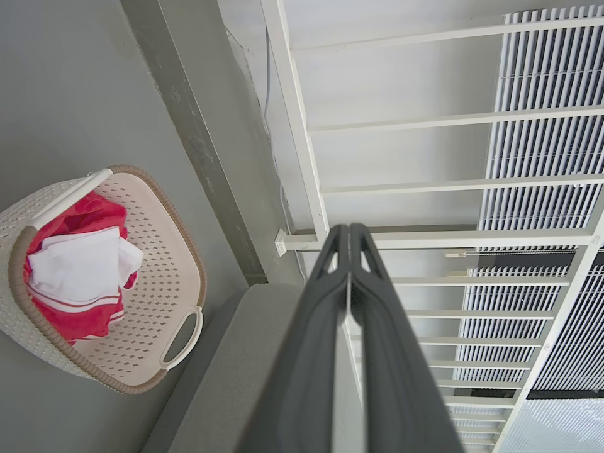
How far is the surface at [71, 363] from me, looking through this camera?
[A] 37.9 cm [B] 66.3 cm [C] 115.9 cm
A
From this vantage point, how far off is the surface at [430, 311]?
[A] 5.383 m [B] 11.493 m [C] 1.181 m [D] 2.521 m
C
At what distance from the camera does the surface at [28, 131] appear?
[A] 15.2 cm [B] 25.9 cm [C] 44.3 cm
C
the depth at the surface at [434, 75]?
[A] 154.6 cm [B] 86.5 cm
B
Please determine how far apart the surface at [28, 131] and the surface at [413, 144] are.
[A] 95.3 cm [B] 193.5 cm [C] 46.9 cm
A
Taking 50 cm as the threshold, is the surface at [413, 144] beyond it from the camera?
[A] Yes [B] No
A
